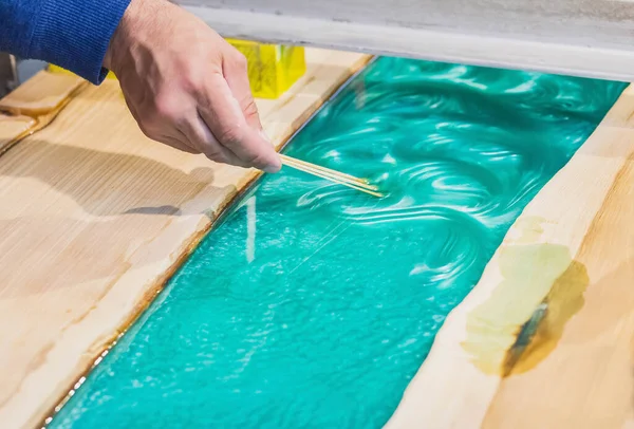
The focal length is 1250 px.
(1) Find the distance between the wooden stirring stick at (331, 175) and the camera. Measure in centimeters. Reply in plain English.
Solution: About 103.5 centimetres from the camera.
